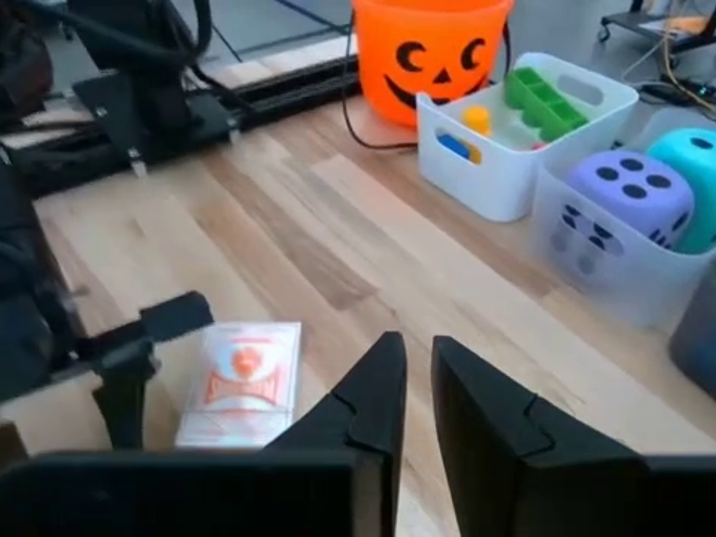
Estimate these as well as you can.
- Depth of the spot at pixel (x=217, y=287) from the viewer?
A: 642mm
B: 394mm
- B
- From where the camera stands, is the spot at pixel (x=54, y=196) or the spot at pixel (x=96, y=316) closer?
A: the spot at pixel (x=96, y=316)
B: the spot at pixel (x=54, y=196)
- A
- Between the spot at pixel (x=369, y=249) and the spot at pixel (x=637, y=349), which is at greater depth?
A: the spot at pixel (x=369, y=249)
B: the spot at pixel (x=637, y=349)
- A
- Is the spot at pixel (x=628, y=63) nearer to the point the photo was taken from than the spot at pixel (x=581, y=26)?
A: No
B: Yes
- B
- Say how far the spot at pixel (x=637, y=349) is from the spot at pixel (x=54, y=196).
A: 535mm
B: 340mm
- A
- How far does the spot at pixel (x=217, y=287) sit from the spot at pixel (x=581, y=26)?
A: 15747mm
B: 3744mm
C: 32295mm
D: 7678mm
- B
